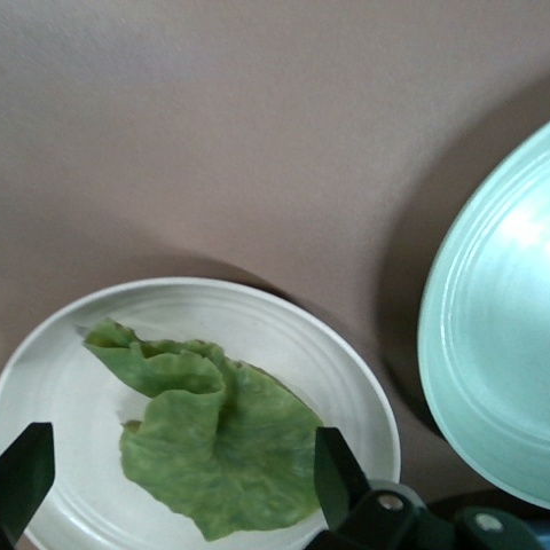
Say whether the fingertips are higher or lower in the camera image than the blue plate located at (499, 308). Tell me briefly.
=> The fingertips are lower in the camera image.
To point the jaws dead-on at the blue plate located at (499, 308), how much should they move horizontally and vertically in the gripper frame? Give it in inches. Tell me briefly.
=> Shift 5.2 inches right and 1.9 inches up.
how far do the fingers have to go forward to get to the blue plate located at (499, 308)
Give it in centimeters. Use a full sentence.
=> Moving straight along its axis, the tool tip reaches the level of the blue plate located at (499, 308) after 2.7 centimeters.
